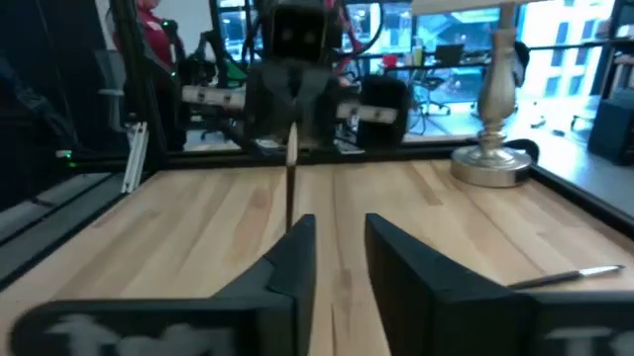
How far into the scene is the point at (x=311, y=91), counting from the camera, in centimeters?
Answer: I'd say 22.5 centimeters.
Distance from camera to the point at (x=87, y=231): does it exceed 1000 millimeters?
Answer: No
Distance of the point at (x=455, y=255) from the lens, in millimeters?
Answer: The camera is 372 millimeters from the point at (x=455, y=255).
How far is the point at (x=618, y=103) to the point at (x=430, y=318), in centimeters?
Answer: approx 366.5 centimeters
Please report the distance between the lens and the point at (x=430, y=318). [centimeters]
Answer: Depth: 6.2 centimeters.
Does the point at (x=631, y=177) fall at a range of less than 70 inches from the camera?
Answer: No
